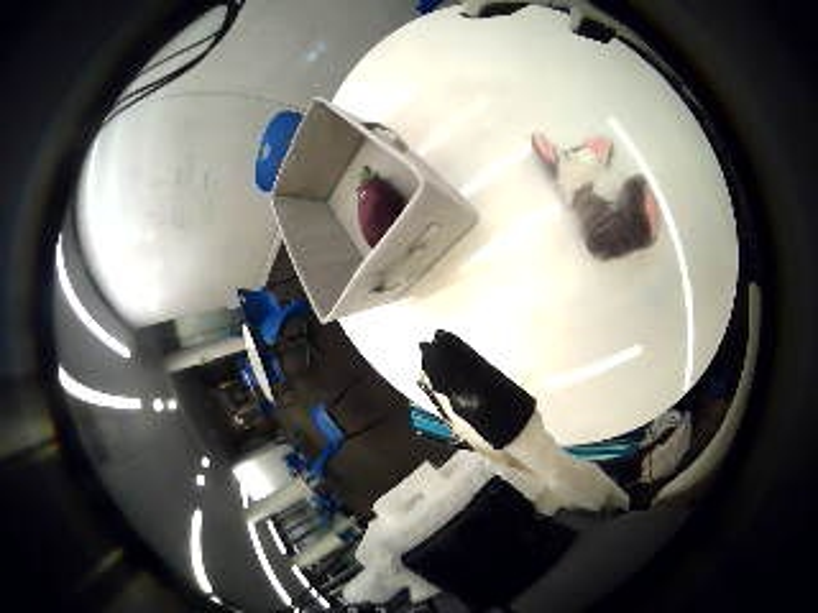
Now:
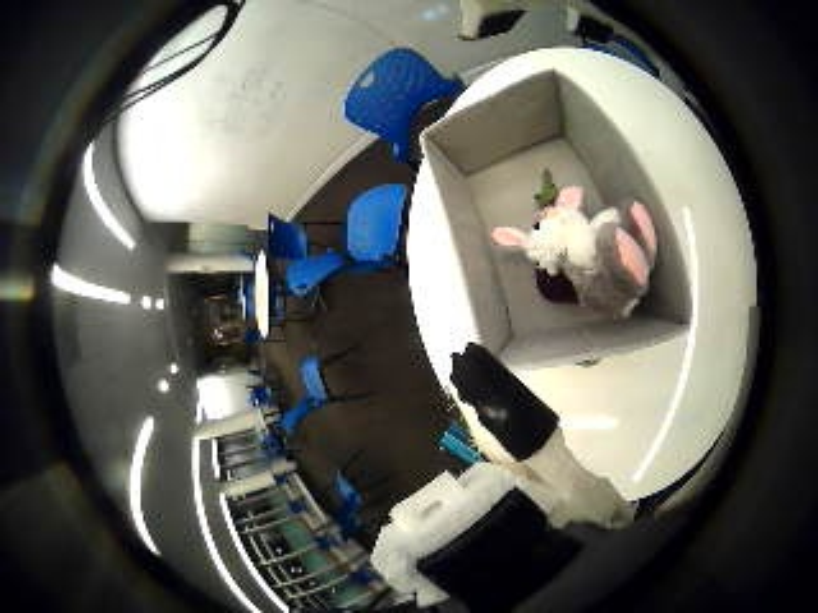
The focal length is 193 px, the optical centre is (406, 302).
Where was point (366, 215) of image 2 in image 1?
hidden
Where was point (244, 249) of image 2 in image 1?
[231, 330]
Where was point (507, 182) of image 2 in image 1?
[348, 191]
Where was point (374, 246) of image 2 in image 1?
hidden
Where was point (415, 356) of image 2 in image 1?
hidden
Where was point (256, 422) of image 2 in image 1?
[303, 491]
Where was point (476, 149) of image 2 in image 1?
[315, 182]
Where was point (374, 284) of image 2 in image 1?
hidden
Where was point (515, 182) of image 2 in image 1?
[352, 188]
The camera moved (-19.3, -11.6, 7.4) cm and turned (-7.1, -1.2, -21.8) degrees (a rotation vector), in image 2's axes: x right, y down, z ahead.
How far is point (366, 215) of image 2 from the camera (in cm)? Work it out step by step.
Same point in image 1: hidden, so can't triangulate
Estimated depth ≈ 102.4 cm
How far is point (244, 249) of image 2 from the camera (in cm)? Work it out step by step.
Same point in image 1: (231, 330)
Lens distortion: too large to triangulate
Estimated depth ≈ 383.8 cm
